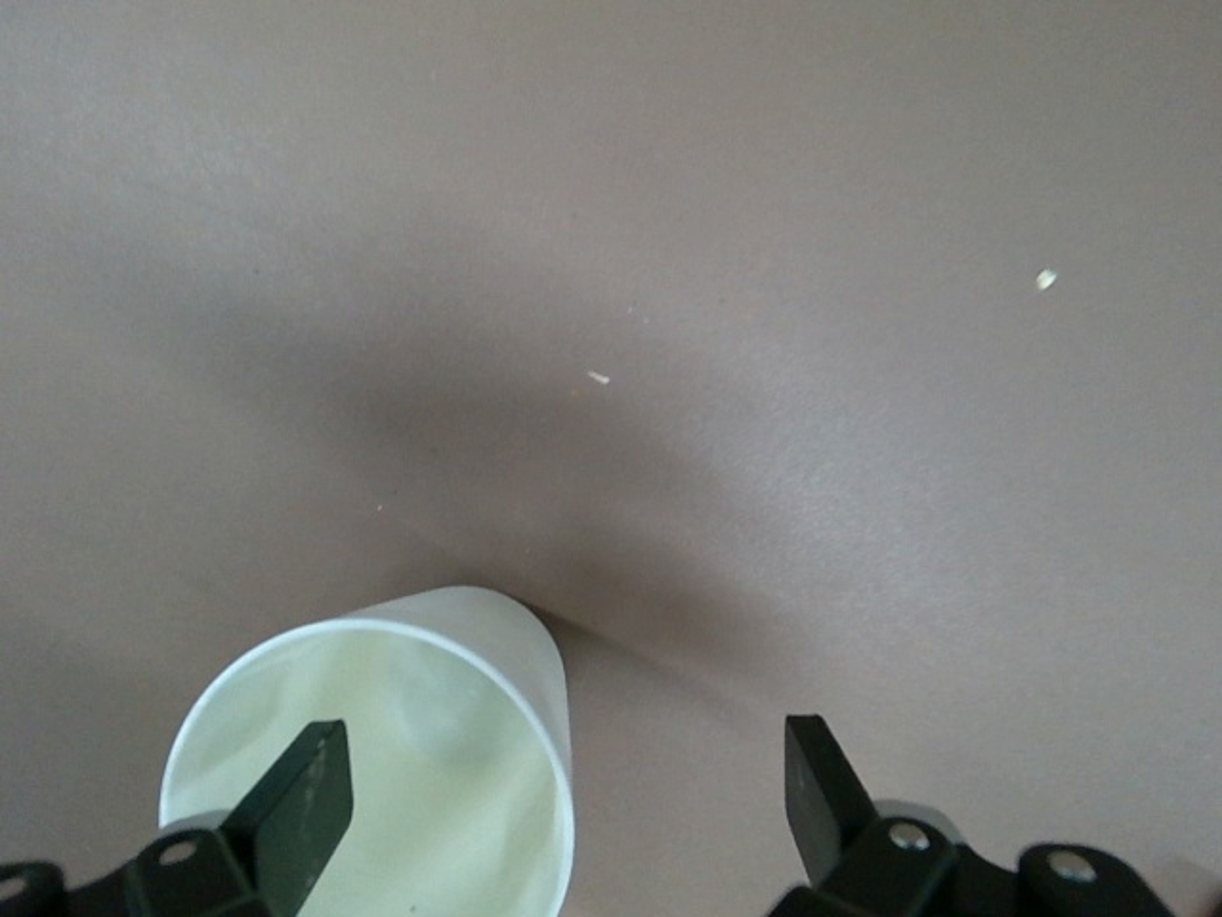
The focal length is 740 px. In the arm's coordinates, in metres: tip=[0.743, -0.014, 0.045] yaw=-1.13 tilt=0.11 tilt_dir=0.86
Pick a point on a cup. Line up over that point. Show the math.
Cup: at (443, 679)
Where the gripper would land: (567, 730)
Gap right in the picture ≈ -0.039 m
Gap up in the picture ≈ -0.003 m
Picture right, in the arm's axes = (cos(yaw), sin(yaw)) = (cos(-1.13), sin(-1.13)) = (0.427, -0.904)
Picture up, in the arm's axes = (-sin(yaw), cos(yaw)) = (0.904, 0.427)
Move = gap right × picture right + gap up × picture up = -0.039 × (0.427, -0.904) + (-0.003) × (0.904, 0.427) = (-0.019, 0.034) m
Target = tip + move = (0.743, -0.014) + (-0.019, 0.034) = (0.724, 0.020) m
Distance to move = √((-0.019)² + 0.034²) = 0.039 m
Lined up to begin with (within 0.02 m)? 0.039 ≥ 0.02, so no
